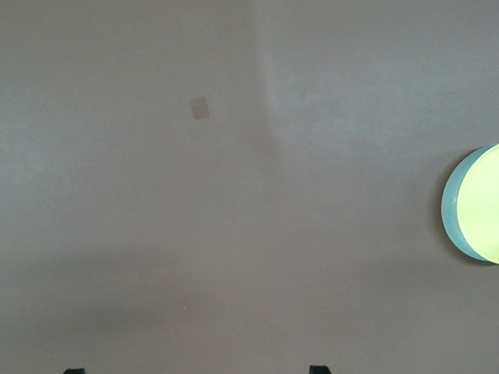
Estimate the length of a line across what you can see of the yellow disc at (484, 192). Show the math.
Real size ≈ 16.5 cm
Endpoints: (484, 146), (484, 261)
Apparent size = 261 - 146 = 115 px
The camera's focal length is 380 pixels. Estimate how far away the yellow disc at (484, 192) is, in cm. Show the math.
Depth = focal length · real size / apparent size = 380 · 16.5 / 115 = 54.5 cm
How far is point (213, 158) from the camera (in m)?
0.561
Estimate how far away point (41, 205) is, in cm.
57.3
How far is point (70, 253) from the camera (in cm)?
58.5
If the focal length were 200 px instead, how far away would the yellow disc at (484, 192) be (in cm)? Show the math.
Depth = focal length · real size / apparent size = 200 · 16.5 / 115 = 28.7 cm
